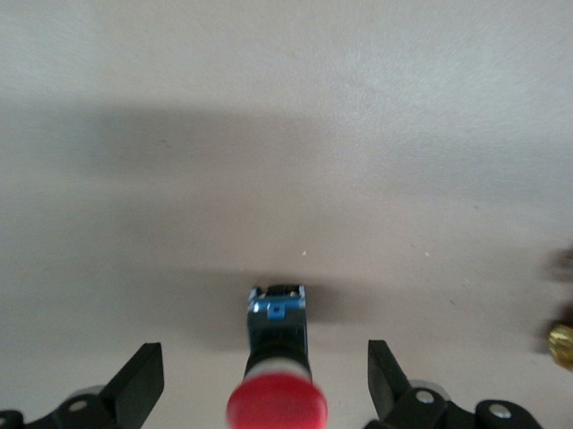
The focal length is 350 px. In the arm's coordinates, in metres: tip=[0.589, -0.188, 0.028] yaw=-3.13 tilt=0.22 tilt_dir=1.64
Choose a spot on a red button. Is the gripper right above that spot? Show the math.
Red button: at (275, 407)
Going straight down, the gripper lands at: (267, 349)
Offset right in the picture ≈ 0.004 m
Offset up in the picture ≈ 0.004 m
Picture right, in the arm's axes = (cos(yaw), sin(yaw)) = (cos(-3.13), sin(-3.13)) = (-1.000, -0.012)
Picture up, in the arm's axes = (-sin(yaw), cos(yaw)) = (0.012, -1.000)
Move = offset right × picture right + offset up × picture up = 0.004 × (-1.000, -0.012) + 0.004 × (0.012, -1.000) = (-0.004, -0.004) m
Target = tip + move = (0.589, -0.188) + (-0.004, -0.004) = (0.585, -0.192) m
Length of the move = √((-0.004)² + (-0.004)²) = 0.006 m
Lined up (within 0.02 m)? 0.006 < 0.02, so yes
